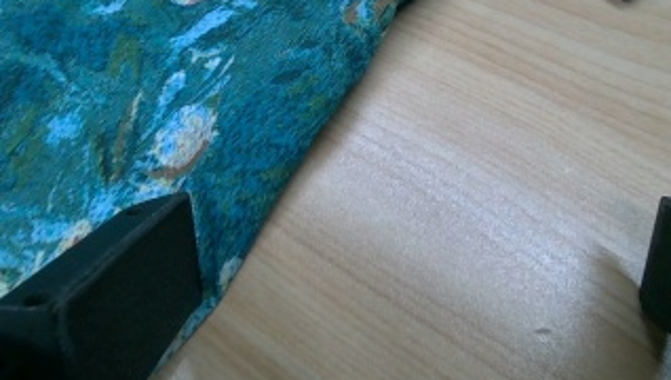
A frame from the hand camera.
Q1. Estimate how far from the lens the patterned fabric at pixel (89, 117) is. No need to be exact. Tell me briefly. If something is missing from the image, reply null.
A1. The patterned fabric at pixel (89, 117) has a depth from the camera of 0.12 meters.

